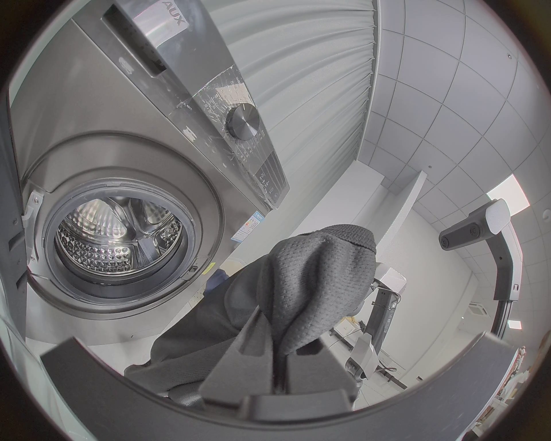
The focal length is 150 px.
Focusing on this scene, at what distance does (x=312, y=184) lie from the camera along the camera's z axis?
1.902 metres

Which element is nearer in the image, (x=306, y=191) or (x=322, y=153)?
(x=322, y=153)

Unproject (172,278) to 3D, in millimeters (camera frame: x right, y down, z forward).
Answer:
(-266, 151, 326)

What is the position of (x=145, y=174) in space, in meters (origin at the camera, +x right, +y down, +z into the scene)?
(-0.185, -0.066, 0.166)

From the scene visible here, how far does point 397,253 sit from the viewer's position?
2229 millimetres

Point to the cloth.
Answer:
(321, 276)

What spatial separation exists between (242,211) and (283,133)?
2.803 feet

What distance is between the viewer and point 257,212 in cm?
41.3

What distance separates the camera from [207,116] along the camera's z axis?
0.163m

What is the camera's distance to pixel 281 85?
67.7 cm

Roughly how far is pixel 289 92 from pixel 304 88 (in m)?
0.150

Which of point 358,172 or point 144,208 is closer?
point 144,208

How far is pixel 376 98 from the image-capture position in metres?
1.408

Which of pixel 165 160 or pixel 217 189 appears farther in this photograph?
pixel 217 189

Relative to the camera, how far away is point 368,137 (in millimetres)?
2092

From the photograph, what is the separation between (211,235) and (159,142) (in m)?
0.238

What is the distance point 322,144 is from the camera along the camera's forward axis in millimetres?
1440

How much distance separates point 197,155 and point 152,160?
6.5 cm
